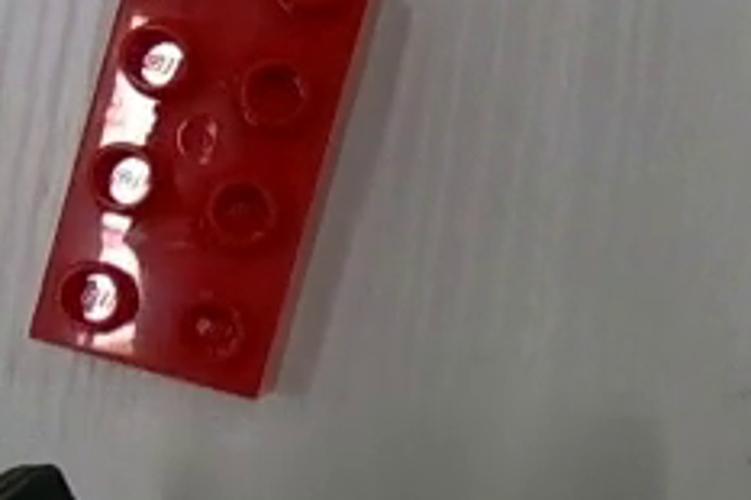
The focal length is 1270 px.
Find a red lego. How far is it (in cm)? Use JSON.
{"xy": [246, 8], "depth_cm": 16.0}
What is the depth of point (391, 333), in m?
0.182
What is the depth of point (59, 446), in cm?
18.1
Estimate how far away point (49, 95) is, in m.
0.178
